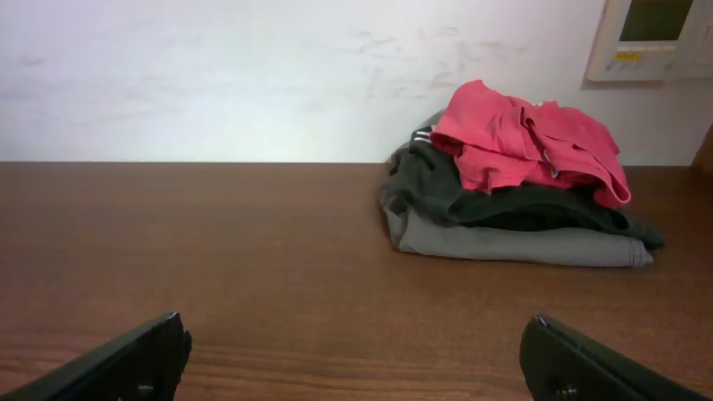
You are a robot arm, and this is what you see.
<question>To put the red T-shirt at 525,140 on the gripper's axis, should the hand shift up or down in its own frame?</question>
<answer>Down</answer>
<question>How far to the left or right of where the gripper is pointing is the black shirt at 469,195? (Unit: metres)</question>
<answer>0.123 metres to the right</answer>
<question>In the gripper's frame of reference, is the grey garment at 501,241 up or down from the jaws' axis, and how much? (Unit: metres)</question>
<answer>0.127 metres down</answer>
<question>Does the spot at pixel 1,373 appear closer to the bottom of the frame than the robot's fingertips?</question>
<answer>Yes</answer>
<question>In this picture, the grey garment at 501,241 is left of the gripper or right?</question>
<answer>Right</answer>
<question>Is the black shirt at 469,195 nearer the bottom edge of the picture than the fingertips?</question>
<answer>No</answer>
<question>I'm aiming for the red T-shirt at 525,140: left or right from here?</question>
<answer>Right</answer>
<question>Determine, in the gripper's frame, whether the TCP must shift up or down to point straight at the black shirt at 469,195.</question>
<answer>Down</answer>
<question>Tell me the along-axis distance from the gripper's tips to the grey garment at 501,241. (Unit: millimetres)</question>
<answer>258 millimetres</answer>
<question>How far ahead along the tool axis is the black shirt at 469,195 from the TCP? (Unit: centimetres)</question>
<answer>28.6 centimetres</answer>
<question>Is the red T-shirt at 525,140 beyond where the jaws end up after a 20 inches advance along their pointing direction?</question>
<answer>No</answer>
